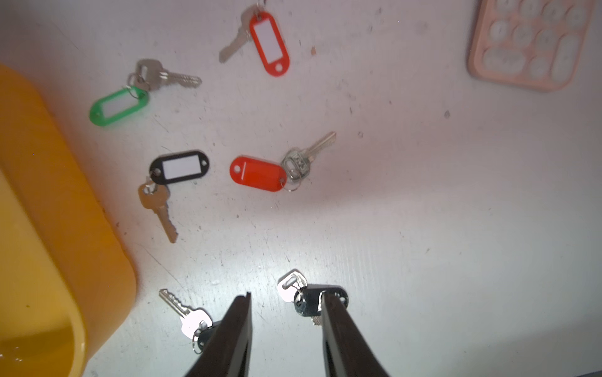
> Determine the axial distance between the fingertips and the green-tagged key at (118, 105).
roughly 4.8 inches
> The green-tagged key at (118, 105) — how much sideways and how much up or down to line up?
5.7 inches left, 2.6 inches up
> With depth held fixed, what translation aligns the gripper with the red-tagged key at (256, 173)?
1.3 inches left, 0.7 inches up
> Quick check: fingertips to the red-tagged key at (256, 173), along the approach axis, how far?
roughly 4.2 inches
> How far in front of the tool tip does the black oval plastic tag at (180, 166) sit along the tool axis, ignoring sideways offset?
roughly 4.1 inches
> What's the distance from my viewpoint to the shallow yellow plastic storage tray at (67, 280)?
roughly 5.0 inches
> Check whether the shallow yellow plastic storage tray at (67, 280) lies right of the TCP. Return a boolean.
false
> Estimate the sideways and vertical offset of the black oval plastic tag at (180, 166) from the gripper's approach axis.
3.8 inches left, 0.9 inches up
